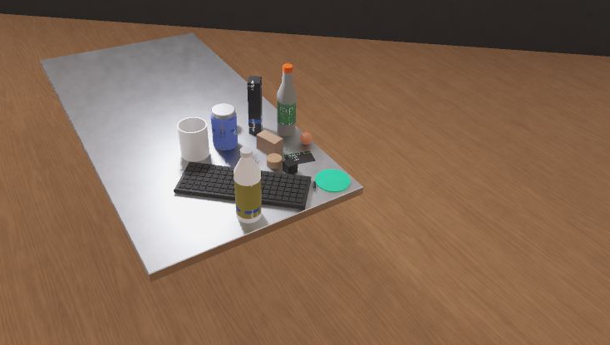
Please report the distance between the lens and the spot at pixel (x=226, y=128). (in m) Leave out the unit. 1.45
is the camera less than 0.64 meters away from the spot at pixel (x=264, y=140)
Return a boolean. False
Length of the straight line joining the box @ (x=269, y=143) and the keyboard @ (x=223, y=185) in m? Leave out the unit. 0.21
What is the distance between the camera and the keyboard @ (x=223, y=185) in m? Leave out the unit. 1.34
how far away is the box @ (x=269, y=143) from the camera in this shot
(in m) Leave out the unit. 1.46
